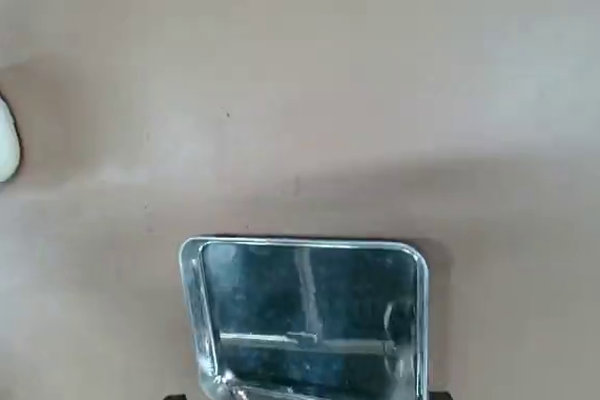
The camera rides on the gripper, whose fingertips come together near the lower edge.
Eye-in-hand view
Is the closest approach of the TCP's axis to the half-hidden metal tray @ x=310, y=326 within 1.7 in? No
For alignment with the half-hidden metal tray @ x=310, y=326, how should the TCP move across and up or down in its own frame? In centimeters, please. 1.8 cm to the left and 5.6 cm down
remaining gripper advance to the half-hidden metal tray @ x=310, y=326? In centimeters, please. 27.1 cm
